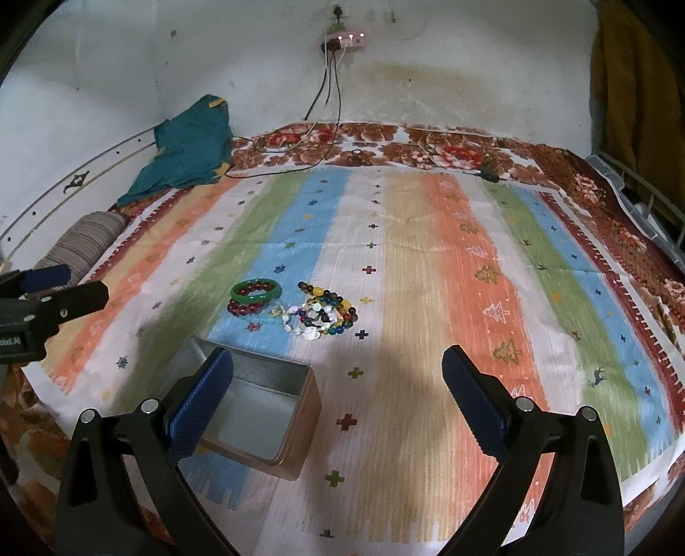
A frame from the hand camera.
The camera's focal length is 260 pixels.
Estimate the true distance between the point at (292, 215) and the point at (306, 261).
Approx. 16.8 cm.
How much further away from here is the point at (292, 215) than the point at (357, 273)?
Approx. 15.2 cm.
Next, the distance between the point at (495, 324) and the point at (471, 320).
Approx. 3.7 cm.
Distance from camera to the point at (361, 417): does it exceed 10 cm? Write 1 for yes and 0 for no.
1
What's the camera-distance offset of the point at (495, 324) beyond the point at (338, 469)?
Approx. 12.2 cm.
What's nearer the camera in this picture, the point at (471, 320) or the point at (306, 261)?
The point at (471, 320).
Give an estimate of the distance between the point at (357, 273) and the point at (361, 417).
Approx. 21.8 cm.
